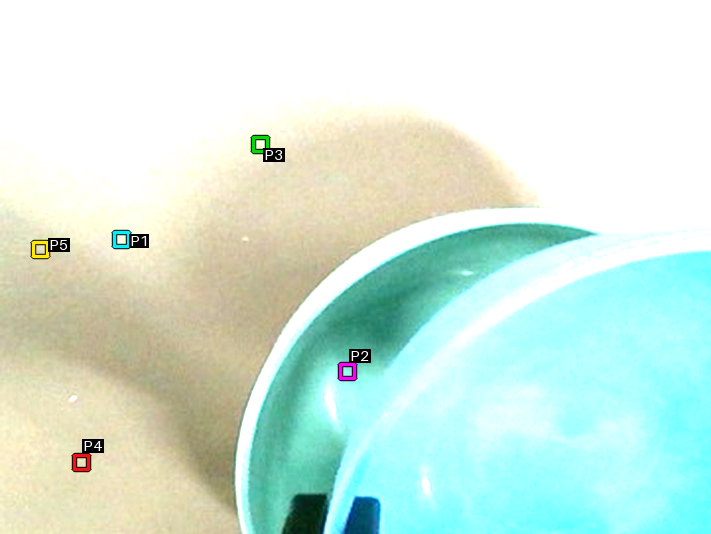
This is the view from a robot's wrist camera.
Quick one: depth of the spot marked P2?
around 8.6 inches
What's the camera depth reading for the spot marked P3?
around 8.4 inches
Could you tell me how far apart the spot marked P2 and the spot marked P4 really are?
around 3.4 inches
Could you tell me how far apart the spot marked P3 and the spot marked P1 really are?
around 1.9 inches
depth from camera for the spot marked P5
around 8.4 inches
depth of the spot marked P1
around 8.5 inches
